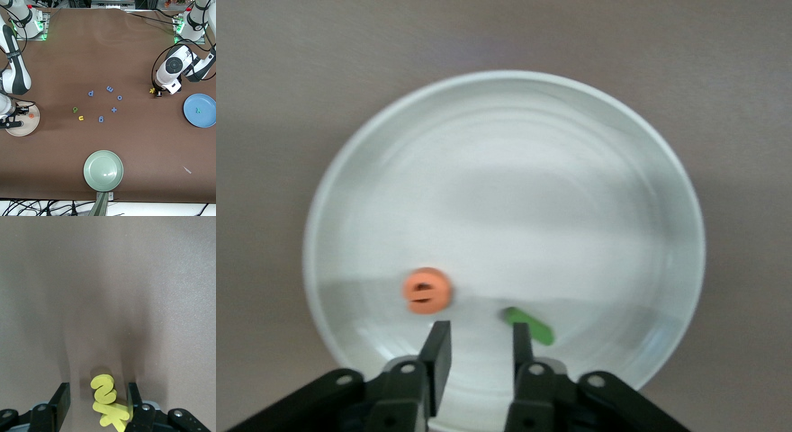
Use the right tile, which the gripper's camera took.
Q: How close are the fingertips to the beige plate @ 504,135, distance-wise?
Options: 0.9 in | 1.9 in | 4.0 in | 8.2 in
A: 4.0 in
